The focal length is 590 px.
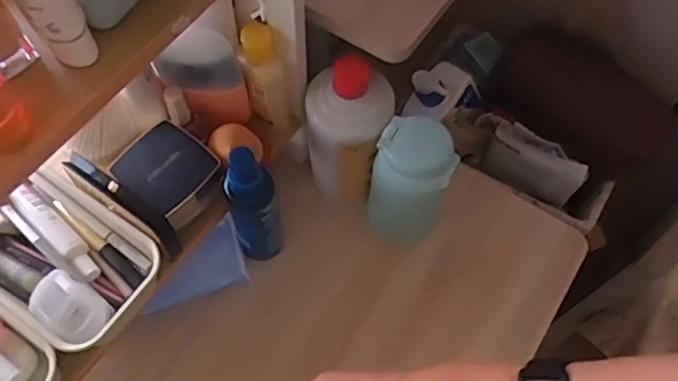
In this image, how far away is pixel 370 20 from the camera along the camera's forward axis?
0.477 meters

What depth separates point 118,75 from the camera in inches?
12.30

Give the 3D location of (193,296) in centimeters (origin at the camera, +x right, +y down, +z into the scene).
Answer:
(-13.9, 10.1, 56.6)

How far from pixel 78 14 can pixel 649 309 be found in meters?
0.988

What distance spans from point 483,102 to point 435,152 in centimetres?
30.9

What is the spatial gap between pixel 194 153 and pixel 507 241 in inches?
13.09

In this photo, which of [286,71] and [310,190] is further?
[310,190]

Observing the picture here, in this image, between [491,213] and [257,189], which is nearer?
[257,189]

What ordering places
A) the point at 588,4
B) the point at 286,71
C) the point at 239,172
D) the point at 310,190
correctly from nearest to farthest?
the point at 239,172 → the point at 286,71 → the point at 310,190 → the point at 588,4

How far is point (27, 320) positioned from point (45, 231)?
7.5cm

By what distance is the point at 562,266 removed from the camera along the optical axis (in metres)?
0.616

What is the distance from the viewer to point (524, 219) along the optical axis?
636 mm

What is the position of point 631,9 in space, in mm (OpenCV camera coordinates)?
(365, -227, 740)

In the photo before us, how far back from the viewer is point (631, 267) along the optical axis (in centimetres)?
92.7

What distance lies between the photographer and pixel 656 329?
100.7 cm

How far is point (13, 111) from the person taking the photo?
0.936ft

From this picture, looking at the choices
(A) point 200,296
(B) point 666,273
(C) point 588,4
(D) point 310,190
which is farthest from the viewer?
(B) point 666,273

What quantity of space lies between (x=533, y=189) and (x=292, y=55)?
34.7 centimetres

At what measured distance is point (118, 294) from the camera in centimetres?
47.1

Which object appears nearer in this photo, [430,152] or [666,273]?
[430,152]

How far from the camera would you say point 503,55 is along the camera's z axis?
0.742m

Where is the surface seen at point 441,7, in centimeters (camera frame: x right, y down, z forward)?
(8.4, -15.1, 48.8)

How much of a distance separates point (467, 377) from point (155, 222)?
263 millimetres
